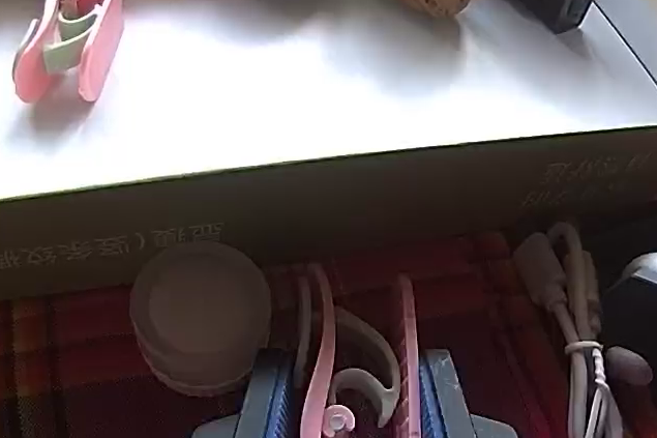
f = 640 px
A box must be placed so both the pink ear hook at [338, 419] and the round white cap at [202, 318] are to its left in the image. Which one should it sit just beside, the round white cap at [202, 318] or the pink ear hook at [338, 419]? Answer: The pink ear hook.
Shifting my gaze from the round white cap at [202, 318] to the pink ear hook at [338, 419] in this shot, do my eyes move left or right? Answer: Right.
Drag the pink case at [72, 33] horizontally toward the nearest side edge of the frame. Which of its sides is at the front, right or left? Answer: Left.
